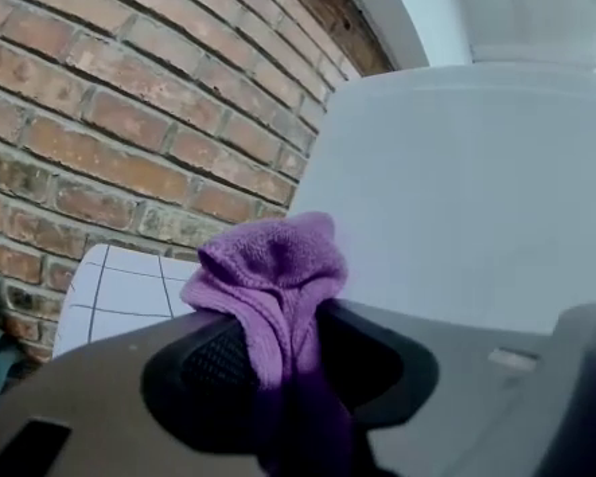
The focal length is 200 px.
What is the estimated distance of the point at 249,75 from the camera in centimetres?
25.8

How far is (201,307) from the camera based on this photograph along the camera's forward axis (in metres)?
0.078

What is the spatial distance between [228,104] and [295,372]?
333mm

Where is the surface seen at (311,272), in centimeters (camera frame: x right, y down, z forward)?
(0.6, 1.5, 9.0)

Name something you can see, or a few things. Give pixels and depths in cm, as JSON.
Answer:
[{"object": "purple cloth", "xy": [269, 277], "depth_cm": 8.5}]

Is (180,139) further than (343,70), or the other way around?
(343,70)

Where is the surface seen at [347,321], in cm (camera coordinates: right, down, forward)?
(1.9, 3.2, 7.7)

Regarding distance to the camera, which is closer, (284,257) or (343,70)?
(284,257)

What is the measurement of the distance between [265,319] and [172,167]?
261 mm

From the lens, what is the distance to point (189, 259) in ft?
1.004

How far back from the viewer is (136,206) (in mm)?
227

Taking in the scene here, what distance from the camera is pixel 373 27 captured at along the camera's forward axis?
0.365 m

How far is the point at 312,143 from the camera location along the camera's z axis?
398mm

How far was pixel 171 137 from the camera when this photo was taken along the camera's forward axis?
0.224 metres

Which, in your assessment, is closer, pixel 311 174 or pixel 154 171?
pixel 311 174

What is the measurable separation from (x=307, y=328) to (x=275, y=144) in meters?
0.331

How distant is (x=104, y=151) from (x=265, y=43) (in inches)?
12.22

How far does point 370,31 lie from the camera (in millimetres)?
390
